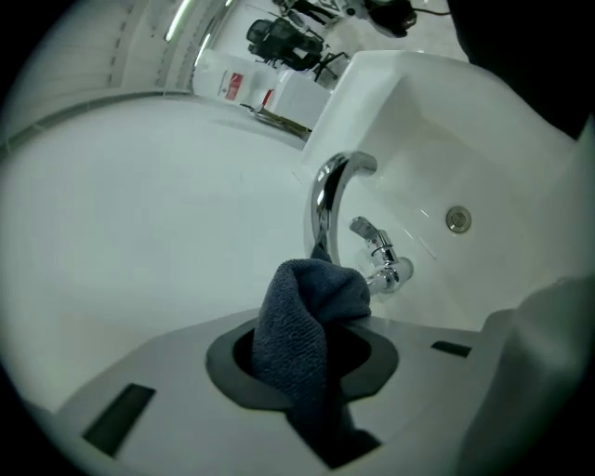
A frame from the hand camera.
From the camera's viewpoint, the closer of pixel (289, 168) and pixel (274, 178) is pixel (274, 178).
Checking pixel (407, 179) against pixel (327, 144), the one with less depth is pixel (407, 179).
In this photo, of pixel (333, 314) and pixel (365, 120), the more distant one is pixel (365, 120).
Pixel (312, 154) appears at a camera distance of 48.7 centimeters.
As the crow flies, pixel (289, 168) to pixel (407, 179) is 38.7 centimeters.
